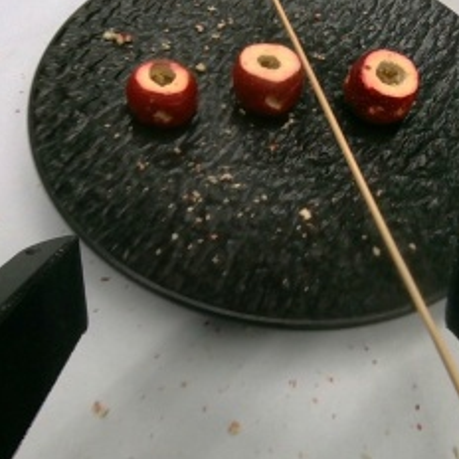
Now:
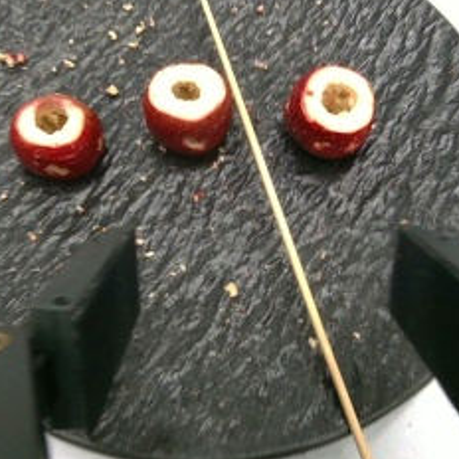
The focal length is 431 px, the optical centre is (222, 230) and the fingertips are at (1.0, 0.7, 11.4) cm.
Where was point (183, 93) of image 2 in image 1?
[265, 64]
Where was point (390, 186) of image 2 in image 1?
[430, 146]
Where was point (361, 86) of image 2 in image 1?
[407, 65]
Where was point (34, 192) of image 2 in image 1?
[140, 136]
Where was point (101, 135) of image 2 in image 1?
[196, 96]
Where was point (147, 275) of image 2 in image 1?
[236, 200]
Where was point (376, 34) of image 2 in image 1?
[413, 37]
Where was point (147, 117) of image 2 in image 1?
[237, 80]
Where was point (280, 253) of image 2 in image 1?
[343, 190]
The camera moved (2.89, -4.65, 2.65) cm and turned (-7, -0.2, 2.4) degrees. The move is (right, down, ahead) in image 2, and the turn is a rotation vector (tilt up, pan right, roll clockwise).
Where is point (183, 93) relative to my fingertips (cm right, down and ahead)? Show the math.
Same point in image 1: (265, 64)
Lens distortion: small
With the camera's turn undone = (265, 64) rotated by (7, 0.2, -2.4) degrees = (261, -2)
Disparity in y = -2 - 93 = -95 px
Pixels from centre = -2 - 230 = -232 px
Depth = (focal length · move down - pixels from centre · move ahead) / disparity = (431 · (-4.65) - (-232) · 2.65) / (-95) = (-2004.15 - (-614.8)) / (-95) = -1389.35 / (-95) = 14.6 cm
Right of the camera = (x - centre x) · depth / focal length = (183 - 222) · 14.6 / 431 = -1.3 cm
Down from the camera = (y - centre y) · depth / focal length = (93 - 230) · 14.6 / 431 = -4.6 cm
From the fingertips = (right, down, depth) - fingertips = (-1.3, -4.6, 14.6) - (1.0, 0.7, 11.4) = (-2.3, -5.3, 3.2) cm
Between the fingers? no
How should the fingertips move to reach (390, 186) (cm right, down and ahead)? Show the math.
Same point in image 1: (430, 146)
Lens distortion: small
With the camera's turn undone = (430, 146) rotated by (7, 0.2, -2.4) degrees = (434, 80)
Disparity in y = 80 - 186 = -106 px
Pixels from centre = 80 - 230 = -150 px
Depth = (focal length · move down - pixels from centre · move ahead) / disparity = (431 · (-4.65) - (-150) · 2.65) / (-106) = (-2004.15 - (-397.5)) / (-106) = -1606.65 / (-106) = 15.2 cm
Right of the camera = (x - centre x) · depth / focal length = (390 - 222) · 15.2 / 431 = 5.9 cm
Down from the camera = (y - centre y) · depth / focal length = (186 - 230) · 15.2 / 431 = -1.6 cm
From the fingertips = (right, down, depth) - fingertips = (5.9, -1.6, 15.2) - (1.0, 0.7, 11.4) = (4.9, -2.3, 3.8) cm
Between the fingers? no
